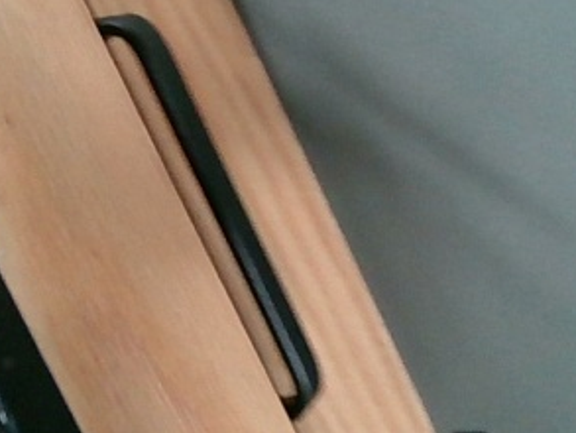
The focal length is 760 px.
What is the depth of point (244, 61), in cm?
38.9
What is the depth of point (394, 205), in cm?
39.3
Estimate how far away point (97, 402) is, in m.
0.191
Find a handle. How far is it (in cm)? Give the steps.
Location: (132, 28)
Endpoints: (123, 16), (311, 399)
Apparent size = √((311 - 123)² + (399 - 16)²) = 427 px
True size ≈ 15.9 cm
Distance = focal length · true size / apparent size = 760 · 15.9 / 427 = 28.3 cm
